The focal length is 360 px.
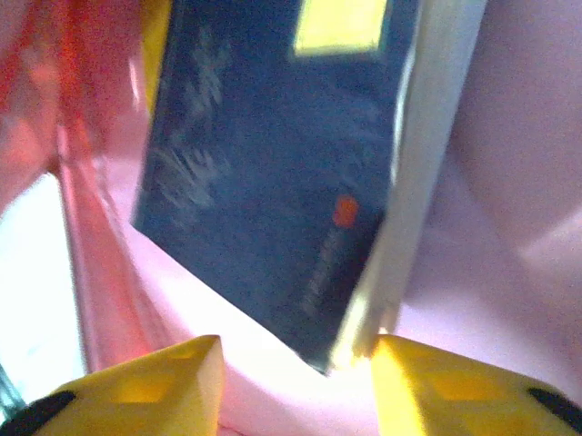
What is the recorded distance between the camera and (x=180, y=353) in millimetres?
80

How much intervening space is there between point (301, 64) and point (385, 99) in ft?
0.091

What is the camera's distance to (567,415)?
5.5cm

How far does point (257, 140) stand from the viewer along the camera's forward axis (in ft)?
0.368

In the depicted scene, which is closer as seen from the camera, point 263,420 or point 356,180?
point 356,180

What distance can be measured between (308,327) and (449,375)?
39 mm

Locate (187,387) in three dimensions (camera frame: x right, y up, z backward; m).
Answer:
(-0.020, -0.031, -0.067)

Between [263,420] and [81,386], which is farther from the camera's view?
[263,420]

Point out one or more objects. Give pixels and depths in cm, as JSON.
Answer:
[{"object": "dark blue book", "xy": [274, 163], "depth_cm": 10.9}]

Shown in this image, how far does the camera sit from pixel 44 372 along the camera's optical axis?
1.268ft

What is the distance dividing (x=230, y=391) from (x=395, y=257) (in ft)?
0.521

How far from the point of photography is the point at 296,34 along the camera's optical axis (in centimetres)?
10.1

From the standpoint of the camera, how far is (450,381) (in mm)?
71

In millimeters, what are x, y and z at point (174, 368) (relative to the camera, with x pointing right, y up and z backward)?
(-24, -30, -73)

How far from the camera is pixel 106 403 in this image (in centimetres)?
6.1

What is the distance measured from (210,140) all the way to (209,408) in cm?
8.5

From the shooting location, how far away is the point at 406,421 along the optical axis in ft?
0.203
